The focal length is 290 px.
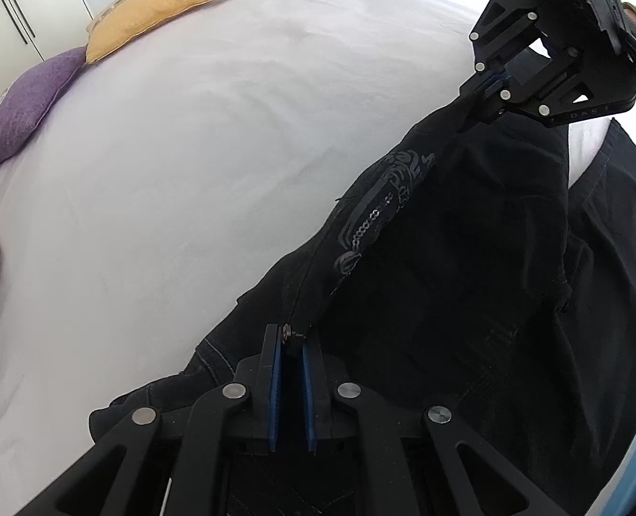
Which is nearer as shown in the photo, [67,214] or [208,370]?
[208,370]

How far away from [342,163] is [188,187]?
145mm

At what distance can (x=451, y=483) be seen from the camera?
43 mm

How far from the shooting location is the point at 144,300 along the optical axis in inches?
8.09

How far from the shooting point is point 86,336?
19.2 cm

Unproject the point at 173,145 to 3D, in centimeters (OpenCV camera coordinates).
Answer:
(-15.9, -12.8, 28.3)

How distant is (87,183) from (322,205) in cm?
29.3

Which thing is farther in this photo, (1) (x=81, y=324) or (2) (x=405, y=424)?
(1) (x=81, y=324)

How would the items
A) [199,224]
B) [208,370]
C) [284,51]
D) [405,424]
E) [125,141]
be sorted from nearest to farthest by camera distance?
[405,424]
[208,370]
[199,224]
[125,141]
[284,51]

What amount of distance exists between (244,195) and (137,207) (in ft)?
0.374

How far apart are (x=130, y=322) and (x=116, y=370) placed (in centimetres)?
4.2

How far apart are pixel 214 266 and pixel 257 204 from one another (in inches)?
2.48

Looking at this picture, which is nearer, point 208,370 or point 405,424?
point 405,424

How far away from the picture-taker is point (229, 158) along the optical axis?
26.6 cm

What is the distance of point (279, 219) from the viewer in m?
0.232

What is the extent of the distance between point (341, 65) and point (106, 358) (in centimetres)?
42.5

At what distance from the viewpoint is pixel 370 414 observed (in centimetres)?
6.7

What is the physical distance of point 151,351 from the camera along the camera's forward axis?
18.8cm

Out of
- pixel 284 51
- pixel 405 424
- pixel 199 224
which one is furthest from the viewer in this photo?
pixel 284 51

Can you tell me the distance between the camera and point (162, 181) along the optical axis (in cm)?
26.0

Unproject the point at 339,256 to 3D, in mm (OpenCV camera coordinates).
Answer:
(9, -1, 119)

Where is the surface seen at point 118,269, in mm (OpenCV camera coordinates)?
(-177, 10, 219)

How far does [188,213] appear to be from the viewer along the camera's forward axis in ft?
0.785
